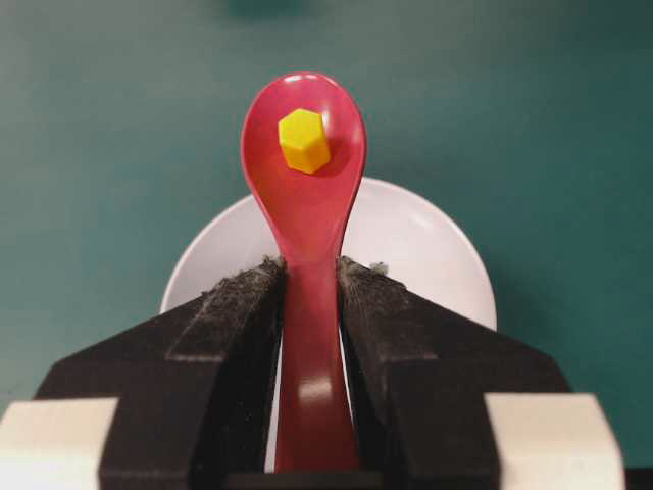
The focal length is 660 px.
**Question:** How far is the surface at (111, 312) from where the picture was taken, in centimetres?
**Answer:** Roughly 39.6 centimetres

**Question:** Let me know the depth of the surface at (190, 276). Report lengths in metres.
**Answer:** Roughly 0.332 metres

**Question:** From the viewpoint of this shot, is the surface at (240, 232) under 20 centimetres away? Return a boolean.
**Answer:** False

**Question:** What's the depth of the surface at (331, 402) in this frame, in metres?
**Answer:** Roughly 0.148 metres

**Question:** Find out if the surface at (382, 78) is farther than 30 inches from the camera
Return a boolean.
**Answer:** False

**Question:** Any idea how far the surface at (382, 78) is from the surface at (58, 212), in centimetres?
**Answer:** Roughly 24.4 centimetres

